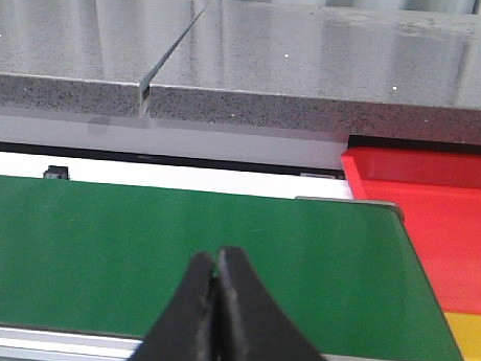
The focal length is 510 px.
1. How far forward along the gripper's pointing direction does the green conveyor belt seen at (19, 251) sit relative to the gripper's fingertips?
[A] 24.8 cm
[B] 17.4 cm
B
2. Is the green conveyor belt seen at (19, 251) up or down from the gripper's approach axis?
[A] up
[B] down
B
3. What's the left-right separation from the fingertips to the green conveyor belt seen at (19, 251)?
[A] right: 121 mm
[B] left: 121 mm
B
